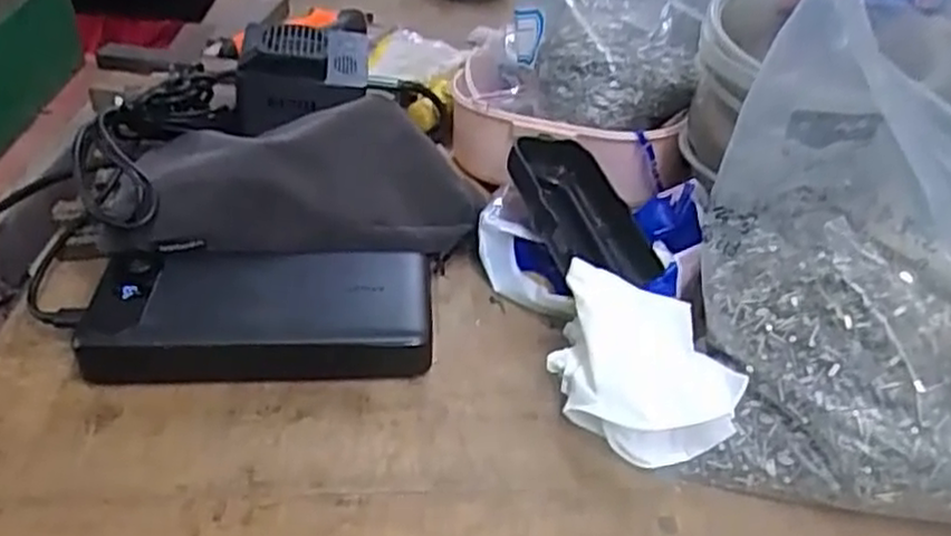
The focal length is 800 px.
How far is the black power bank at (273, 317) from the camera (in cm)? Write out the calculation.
Edges: (81, 319), (431, 317)
Actual size ≈ 16.7 cm
Size in pixels = √((431 - 81)² + (319 - 317)²) = 350 px
Distance from the camera = focal length · actual size / size in pixels = 800 · 16.7 / 350 = 38.2 cm
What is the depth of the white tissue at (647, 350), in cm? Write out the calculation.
Edges: (549, 354), (736, 430)
Actual size ≈ 8.7 cm
Size in pixels = √((736 - 549)² + (430 - 354)²) = 202 px
Distance from the camera = focal length · actual size / size in pixels = 800 · 8.7 / 202 = 34.5 cm
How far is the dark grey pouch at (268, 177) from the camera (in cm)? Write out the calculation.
Edges: (102, 229), (468, 231)
Actual size ≈ 19.5 cm
Size in pixels = √((468 - 102)² + (231 - 229)²) = 366 px
Distance from the camera = focal length · actual size / size in pixels = 800 · 19.5 / 366 = 42.6 cm
